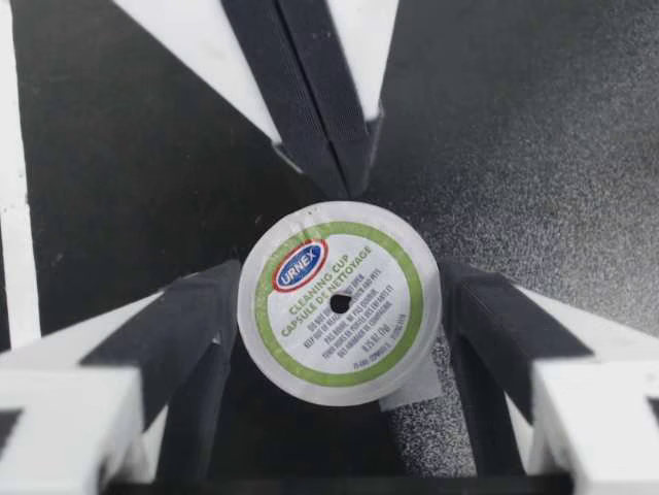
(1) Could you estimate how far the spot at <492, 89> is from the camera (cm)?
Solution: Around 21.6cm.
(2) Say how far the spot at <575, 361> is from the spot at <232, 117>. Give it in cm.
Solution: Around 16.5cm.
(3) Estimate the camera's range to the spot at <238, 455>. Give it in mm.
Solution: Around 184mm.
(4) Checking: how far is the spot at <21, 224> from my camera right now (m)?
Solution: Around 0.203m.
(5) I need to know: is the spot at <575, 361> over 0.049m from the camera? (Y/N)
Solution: Y.
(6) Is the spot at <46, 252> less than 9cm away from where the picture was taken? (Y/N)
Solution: N.
